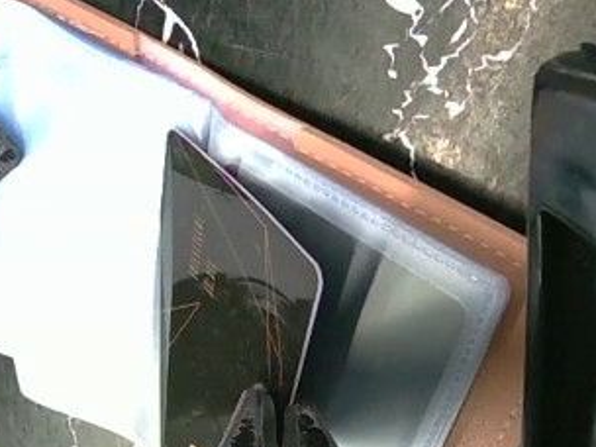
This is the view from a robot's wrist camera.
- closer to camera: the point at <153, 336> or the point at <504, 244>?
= point at <504, 244>
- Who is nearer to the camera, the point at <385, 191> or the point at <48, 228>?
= point at <385, 191>
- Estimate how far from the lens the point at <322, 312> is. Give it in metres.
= 0.143
